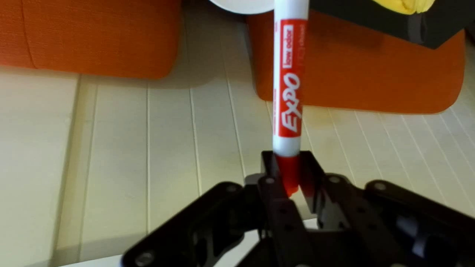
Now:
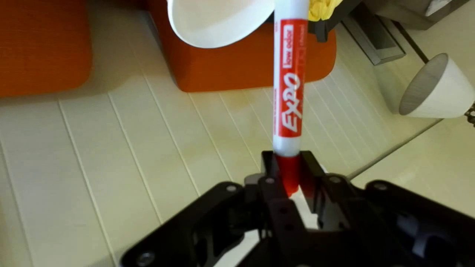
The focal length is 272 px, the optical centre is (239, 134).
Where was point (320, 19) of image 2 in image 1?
[415, 12]
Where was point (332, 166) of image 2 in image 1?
hidden
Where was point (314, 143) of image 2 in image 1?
[412, 186]
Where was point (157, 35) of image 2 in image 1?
[249, 45]
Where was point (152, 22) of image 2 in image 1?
[248, 34]
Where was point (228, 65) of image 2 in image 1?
[312, 77]
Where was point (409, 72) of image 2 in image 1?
out of view
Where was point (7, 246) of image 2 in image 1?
[73, 196]
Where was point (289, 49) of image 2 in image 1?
moved
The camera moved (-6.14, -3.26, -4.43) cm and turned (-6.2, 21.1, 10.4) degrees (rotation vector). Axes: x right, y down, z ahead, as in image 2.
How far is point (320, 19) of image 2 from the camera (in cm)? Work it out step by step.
Match in image 1: (415, 12)
Lens distortion: small
Corrected for the turn = (415, 12) rotated by (6.2, -21.1, -10.4) degrees = (278, -25)
Shift in y = -25 - 19 = -44 px
Pixels from centre = -25 - 134 = -159 px
Depth = (focal length × move down - pixels from centre × move ahead) / shift = (272 × (-3.26) - (-159) × (-4.43)) / (-44) = (-886.72 - 704.37) / (-44) = -1591.09 / (-44) = 36.2 cm
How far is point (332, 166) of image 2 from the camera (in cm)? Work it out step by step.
Match in image 1: hidden, so can't triangulate
Estimated depth ≈ 77.9 cm
